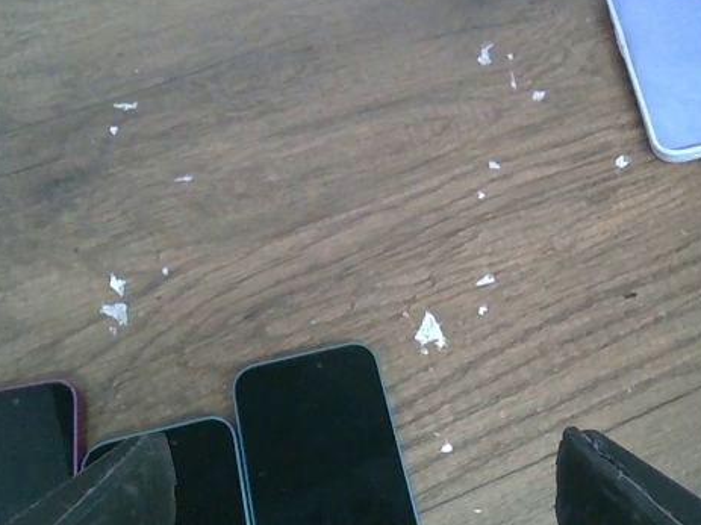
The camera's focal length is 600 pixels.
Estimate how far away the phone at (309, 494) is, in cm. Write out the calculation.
Real size ≈ 7.1 cm
Edges: (250, 507), (405, 473)
Size in the image = √((405 - 250)² + (507 - 473)²) = 159 px
Depth = focal length × real size / size in the image = 600 × 7.1 / 159 = 26.8 cm
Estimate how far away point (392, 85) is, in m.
0.380
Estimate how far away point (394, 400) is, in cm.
29.1
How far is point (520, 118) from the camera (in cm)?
36.8
